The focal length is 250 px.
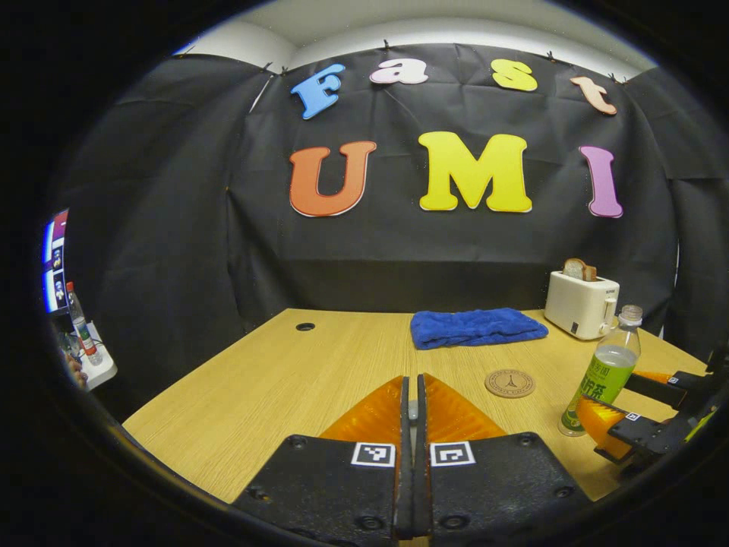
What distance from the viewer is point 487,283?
1.986 ft

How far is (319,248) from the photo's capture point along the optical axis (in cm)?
72.3

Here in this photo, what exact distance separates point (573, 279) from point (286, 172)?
910 millimetres

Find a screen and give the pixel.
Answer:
(53, 262)

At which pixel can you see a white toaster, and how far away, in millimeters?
(582, 304), 358 millimeters

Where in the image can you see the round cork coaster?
(509, 383)

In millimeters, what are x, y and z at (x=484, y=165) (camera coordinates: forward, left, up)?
(562, -324, 352)

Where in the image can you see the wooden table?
(266, 381)

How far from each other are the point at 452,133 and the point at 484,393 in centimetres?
74.5

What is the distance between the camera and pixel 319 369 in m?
0.410

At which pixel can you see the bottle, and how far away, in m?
[605,371], 0.116 m

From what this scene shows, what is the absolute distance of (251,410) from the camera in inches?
10.75

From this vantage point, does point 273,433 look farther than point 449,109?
No

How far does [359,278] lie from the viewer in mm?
702

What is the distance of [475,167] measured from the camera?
0.571 metres

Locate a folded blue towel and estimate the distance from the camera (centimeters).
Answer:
(477, 327), 47.8 centimeters

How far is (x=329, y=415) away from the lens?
281mm

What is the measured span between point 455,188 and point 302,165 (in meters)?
0.495

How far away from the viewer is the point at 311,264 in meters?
0.734

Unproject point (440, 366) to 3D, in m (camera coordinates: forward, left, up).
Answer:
(0.392, -0.132, -0.192)

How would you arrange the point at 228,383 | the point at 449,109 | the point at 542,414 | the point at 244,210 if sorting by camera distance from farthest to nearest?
the point at 244,210 → the point at 449,109 → the point at 228,383 → the point at 542,414

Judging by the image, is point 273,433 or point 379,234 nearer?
point 273,433

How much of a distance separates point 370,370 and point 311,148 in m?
0.760
